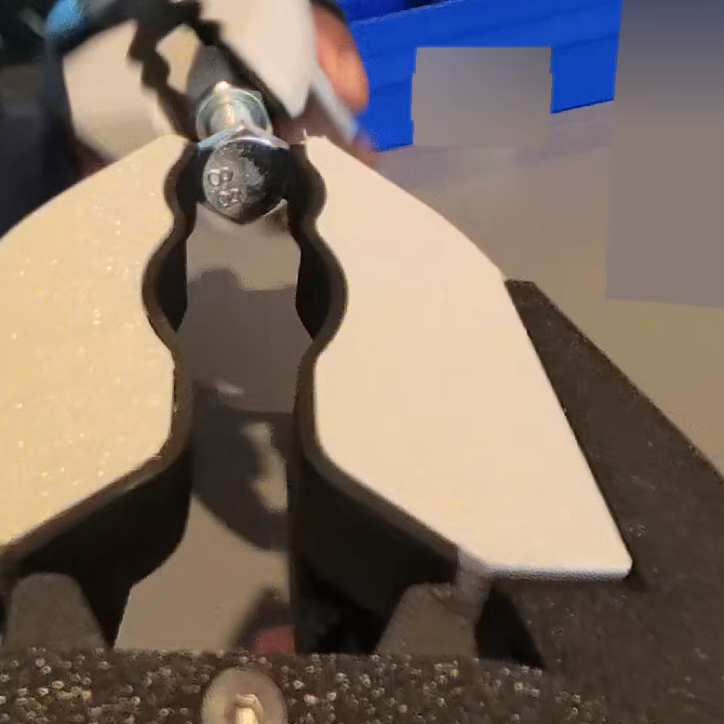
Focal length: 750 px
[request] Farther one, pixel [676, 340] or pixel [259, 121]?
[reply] Pixel [676, 340] is farther.
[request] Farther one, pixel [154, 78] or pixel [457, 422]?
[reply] Pixel [154, 78] is farther.
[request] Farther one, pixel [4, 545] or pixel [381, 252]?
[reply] Pixel [381, 252] is farther.
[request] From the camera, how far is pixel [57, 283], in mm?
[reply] Roughly 87 mm from the viewpoint.
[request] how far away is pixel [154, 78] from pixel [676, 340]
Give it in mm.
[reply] Best guess: 264 mm.
